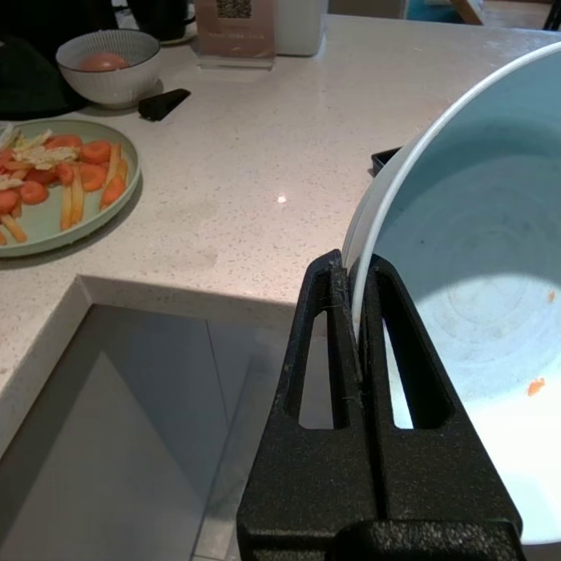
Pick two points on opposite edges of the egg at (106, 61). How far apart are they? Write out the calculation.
Physical span ≈ 4.7 cm
Edge pixels: (82, 61), (127, 61)
Span in pixels = 127 - 82 = 45 px
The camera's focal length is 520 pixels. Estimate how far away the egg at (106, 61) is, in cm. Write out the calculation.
Distance = focal length · physical span / span in pixels = 520 · 4.7 / 45 = 54.3 cm
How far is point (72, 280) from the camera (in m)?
0.414
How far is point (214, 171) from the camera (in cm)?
51.5
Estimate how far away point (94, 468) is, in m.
0.530
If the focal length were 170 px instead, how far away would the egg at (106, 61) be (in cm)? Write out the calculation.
Distance = focal length · physical span / span in pixels = 170 · 4.7 / 45 = 17.8 cm
